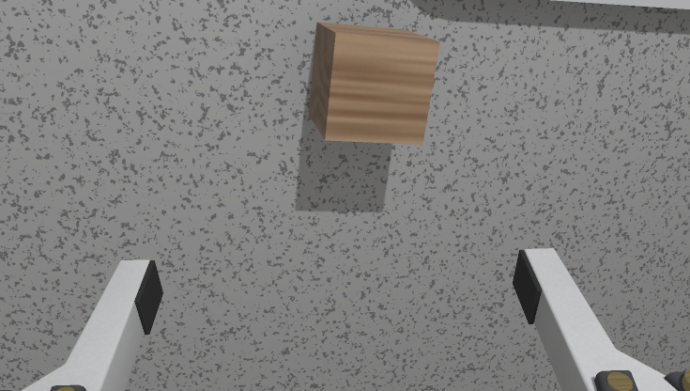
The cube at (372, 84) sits 247 millimeters from the camera.
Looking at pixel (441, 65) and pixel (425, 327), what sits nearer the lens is pixel (441, 65).
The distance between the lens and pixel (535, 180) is 339 millimeters.
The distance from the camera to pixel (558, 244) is 361 millimeters.
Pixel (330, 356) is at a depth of 356 millimeters.
